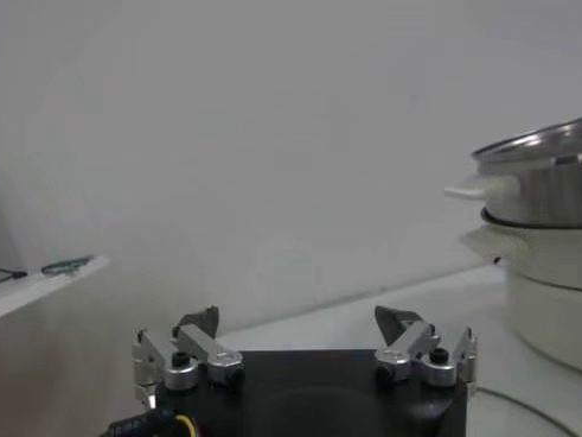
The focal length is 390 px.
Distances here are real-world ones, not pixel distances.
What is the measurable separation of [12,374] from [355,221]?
0.782 m

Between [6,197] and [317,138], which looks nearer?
[317,138]

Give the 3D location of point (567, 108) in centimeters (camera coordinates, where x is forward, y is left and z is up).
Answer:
(67.9, -47.2, 18.7)

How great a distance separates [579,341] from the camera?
361 millimetres

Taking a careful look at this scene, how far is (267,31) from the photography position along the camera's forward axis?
68.4cm

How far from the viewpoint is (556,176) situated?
1.091 feet

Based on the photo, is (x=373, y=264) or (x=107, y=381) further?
(x=107, y=381)

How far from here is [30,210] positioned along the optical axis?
0.751 metres

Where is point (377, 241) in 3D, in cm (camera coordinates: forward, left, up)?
(72.4, -15.8, -4.3)

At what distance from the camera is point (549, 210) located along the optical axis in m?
0.348

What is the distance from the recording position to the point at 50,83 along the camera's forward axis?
716 mm

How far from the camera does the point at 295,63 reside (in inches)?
27.09

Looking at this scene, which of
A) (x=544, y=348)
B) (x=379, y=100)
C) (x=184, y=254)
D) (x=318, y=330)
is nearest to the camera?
(x=544, y=348)

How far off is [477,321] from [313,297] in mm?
298

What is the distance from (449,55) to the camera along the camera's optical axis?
0.675 meters

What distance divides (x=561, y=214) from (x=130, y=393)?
2.639 feet

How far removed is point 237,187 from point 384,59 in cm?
34.1

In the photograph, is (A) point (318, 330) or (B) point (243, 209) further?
(B) point (243, 209)

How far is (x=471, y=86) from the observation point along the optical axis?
2.232ft

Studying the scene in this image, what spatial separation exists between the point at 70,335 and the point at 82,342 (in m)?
0.029

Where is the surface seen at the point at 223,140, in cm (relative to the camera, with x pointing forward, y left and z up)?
(71.2, 12.5, 14.2)

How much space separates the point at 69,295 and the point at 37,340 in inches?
4.96

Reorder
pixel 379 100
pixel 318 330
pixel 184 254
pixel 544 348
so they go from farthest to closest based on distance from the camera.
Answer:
pixel 184 254 > pixel 379 100 > pixel 318 330 > pixel 544 348
